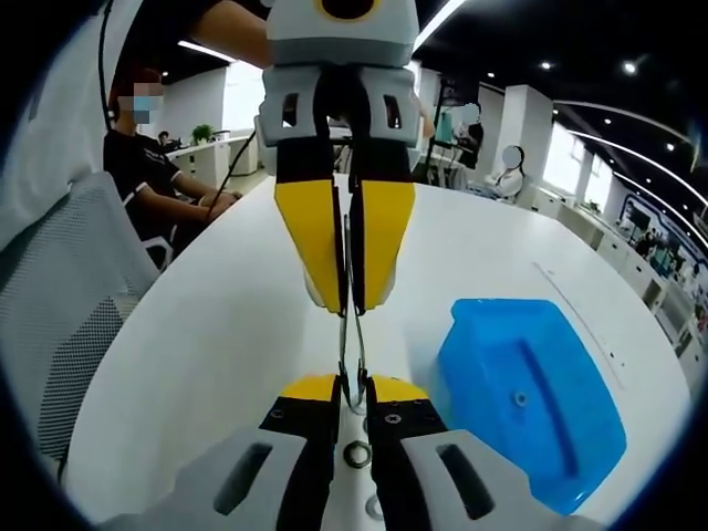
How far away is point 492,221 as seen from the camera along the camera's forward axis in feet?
1.627

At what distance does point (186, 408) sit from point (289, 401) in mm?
103

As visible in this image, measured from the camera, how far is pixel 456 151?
187.1cm

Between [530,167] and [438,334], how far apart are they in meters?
4.391

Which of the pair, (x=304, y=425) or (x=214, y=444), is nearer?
(x=304, y=425)

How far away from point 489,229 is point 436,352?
1.257 feet

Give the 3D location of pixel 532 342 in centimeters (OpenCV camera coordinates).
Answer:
(17.2, 7.0, 17.2)

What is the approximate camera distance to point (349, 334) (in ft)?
0.608

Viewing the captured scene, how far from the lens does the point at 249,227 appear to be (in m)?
0.325

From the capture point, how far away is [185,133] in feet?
9.837

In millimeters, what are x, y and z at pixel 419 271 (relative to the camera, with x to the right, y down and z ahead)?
(77, 1, 275)

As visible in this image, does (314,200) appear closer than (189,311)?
Yes

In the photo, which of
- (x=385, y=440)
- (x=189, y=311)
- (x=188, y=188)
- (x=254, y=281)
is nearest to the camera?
(x=385, y=440)

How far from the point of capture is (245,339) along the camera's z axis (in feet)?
0.542

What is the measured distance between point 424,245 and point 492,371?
21.5 centimetres

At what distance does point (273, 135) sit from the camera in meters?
0.081

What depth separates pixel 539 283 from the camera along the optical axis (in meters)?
0.284
